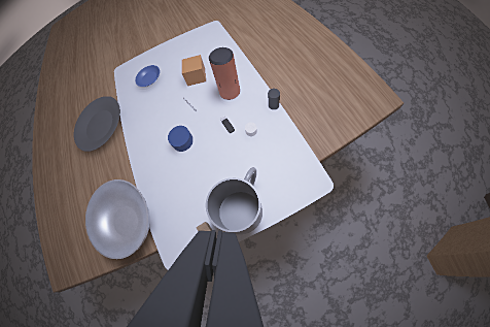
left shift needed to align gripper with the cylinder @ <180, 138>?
yes

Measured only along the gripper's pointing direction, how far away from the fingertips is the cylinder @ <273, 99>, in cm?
roughly 44.0 centimeters

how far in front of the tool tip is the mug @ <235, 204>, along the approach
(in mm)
roughly 310 millimeters

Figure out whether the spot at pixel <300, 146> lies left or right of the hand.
right

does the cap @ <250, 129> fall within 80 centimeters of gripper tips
yes

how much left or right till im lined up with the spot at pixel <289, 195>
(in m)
right: 0.088 meters

